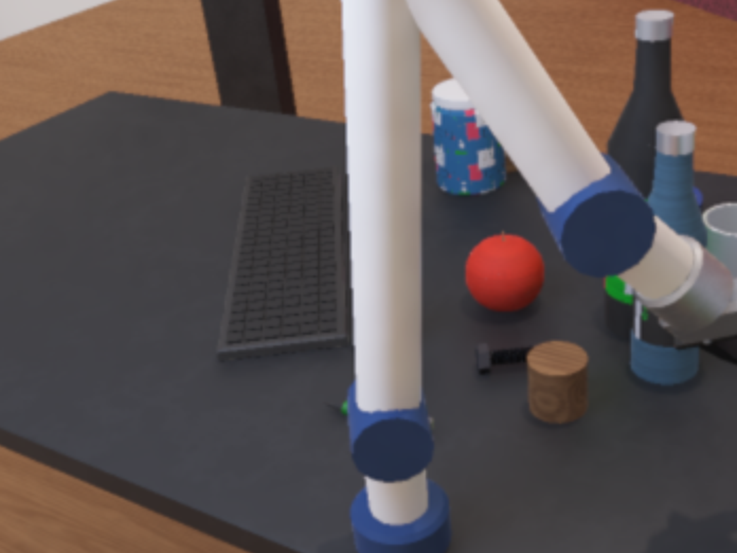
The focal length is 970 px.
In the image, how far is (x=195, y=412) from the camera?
0.90 m

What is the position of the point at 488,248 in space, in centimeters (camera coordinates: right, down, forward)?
(12.0, -2.7, 96.5)

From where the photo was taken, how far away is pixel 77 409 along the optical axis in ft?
3.04

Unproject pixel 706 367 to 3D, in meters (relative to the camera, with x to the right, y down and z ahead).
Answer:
(0.307, 0.083, 0.873)

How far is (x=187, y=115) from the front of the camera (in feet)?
5.36

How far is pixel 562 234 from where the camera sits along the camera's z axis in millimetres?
547

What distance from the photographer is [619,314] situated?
920 millimetres

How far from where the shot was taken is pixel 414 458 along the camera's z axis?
65.6cm

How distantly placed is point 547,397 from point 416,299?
0.25 m

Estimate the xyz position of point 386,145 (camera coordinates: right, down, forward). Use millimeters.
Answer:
(10, -75, 555)

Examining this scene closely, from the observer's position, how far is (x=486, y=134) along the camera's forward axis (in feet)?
3.93

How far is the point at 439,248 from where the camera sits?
112.7cm

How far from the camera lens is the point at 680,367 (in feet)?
2.79
